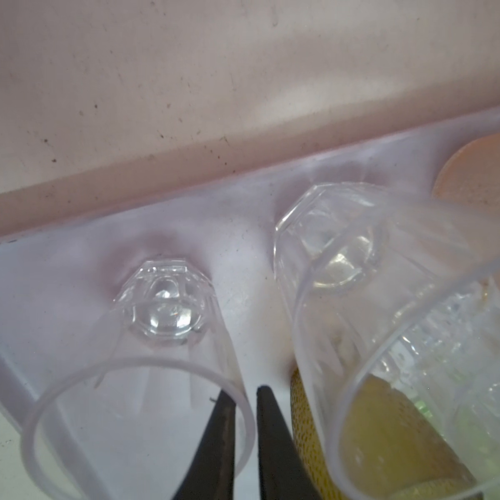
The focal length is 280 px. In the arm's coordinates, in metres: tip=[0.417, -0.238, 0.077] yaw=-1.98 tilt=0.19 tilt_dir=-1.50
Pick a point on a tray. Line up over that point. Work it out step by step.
Tray: pixel (16, 276)
Spot straight below the gripper: (223, 303)
Offset right in the picture ≈ -0.092 m
Offset up in the picture ≈ 0.024 m
Picture right, in the arm's axes = (cos(yaw), sin(yaw)) = (cos(-1.98), sin(-1.98)) = (-0.398, -0.917)
Picture up, in the arm's axes = (-sin(yaw), cos(yaw)) = (0.917, -0.398)
Move = offset right · picture right + offset up · picture up = -0.092 · (-0.398, -0.917) + 0.024 · (0.917, -0.398) = (0.059, 0.075) m
Goal = tip + move = (0.417, -0.238) + (0.059, 0.075) = (0.476, -0.163) m
Distance to move = √(0.059² + 0.075²) = 0.095 m
Lined up already (within 0.02 m)? 0.095 ≥ 0.02, so no
